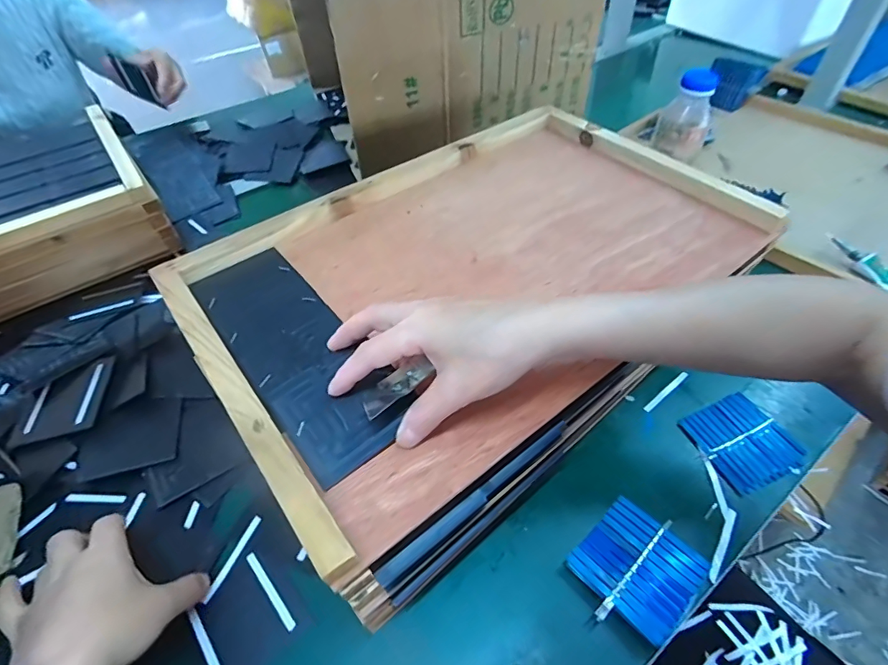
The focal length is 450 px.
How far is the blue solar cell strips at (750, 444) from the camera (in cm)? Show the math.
Edges: (708, 405), (778, 480)
Actual size ≈ 8.9 cm
Size in the image = √((778 - 708)² + (480 - 405)²) = 103 px
Depth = focal length × actual size / size in the image = 450 × 8.9 / 103 = 38.9 cm
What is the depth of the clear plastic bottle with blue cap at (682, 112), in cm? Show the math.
Edges: (706, 67), (671, 157)
Actual size ≈ 12.1 cm
Size in the image = √((706 - 671)² + (157 - 67)²) = 97 px
Depth = focal length × actual size / size in the image = 450 × 12.1 / 97 = 56.1 cm
